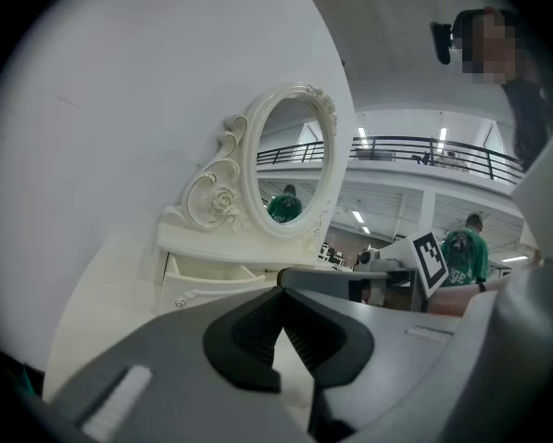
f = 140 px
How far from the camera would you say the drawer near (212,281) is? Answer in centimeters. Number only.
17.1

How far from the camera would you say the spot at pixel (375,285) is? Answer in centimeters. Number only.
10.7

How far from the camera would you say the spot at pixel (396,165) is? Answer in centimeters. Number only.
245.7

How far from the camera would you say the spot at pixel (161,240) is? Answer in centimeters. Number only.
18.1

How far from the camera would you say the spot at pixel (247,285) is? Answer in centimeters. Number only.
21.4

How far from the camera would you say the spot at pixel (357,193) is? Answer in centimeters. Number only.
379.1

